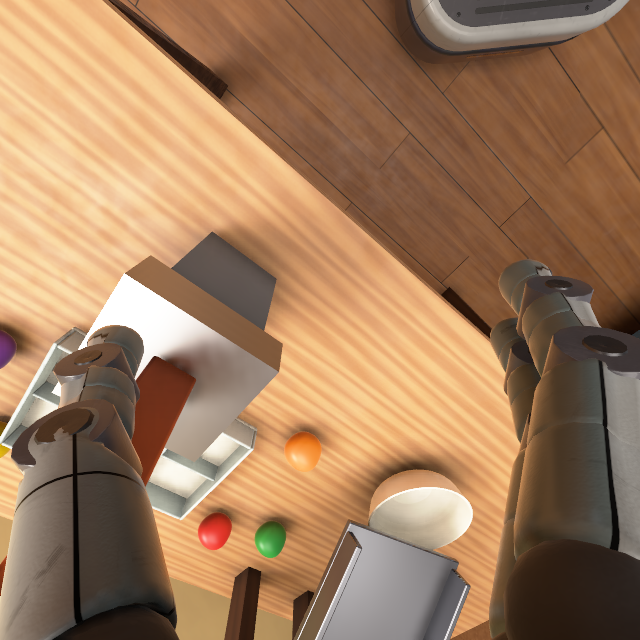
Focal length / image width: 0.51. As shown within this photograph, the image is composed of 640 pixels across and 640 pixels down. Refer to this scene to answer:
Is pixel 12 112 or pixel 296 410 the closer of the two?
pixel 12 112

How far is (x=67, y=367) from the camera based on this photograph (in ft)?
0.33

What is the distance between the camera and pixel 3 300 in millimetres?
324

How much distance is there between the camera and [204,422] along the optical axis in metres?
0.20

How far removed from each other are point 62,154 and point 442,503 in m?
0.56

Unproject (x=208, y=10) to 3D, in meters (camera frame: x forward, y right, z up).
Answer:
(0.887, -0.290, 0.804)

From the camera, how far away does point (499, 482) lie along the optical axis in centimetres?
46.4

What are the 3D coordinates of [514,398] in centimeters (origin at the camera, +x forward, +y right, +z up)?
(10.0, 5.7, -2.3)

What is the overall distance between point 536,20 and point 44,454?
1.05 m

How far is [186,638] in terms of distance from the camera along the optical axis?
1.07 meters

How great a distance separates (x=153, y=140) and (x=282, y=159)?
10.1cm

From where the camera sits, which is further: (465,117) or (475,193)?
(475,193)

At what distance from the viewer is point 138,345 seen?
0.407ft

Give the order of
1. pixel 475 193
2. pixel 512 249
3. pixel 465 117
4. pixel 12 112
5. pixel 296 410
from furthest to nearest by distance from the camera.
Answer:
1. pixel 512 249
2. pixel 475 193
3. pixel 465 117
4. pixel 296 410
5. pixel 12 112

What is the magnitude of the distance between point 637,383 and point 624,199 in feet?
4.91

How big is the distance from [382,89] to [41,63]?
953 millimetres

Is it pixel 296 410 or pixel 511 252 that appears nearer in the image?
pixel 296 410

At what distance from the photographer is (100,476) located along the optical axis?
0.06 meters

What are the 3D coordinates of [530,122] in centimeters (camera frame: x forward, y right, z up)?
(102.4, 63.2, 59.3)

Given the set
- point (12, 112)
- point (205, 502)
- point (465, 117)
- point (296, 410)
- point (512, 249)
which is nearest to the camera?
point (12, 112)

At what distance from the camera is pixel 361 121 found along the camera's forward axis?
101.1cm

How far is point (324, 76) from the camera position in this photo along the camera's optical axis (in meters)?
0.96

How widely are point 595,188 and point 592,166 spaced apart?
74 mm
